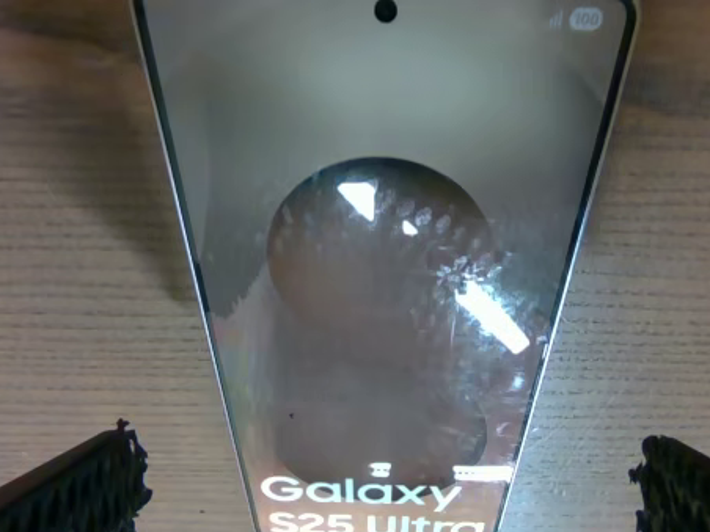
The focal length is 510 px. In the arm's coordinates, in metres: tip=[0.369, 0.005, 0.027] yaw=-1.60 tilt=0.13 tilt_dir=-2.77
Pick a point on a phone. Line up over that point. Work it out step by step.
Phone: pixel (387, 126)
Going straight down, the gripper lands at: (393, 362)
Offset right in the picture ≈ -0.001 m
Offset up in the picture ≈ 0.056 m
Picture right, in the arm's axes = (cos(yaw), sin(yaw)) = (cos(-1.60), sin(-1.60)) = (-0.029, -1.000)
Picture up, in the arm's axes = (-sin(yaw), cos(yaw)) = (1.000, -0.029)
Move = offset right × picture right + offset up × picture up = -0.001 × (-0.029, -1.000) + 0.056 × (1.000, -0.029) = (0.056, -0.001) m
Target = tip + move = (0.369, 0.005) + (0.056, -0.001) = (0.425, 0.004) m
Length of the move = √(0.056² + (-0.001)²) = 0.056 m
Lined up to begin with (within 0.02 m)? 0.056 ≥ 0.02, so no
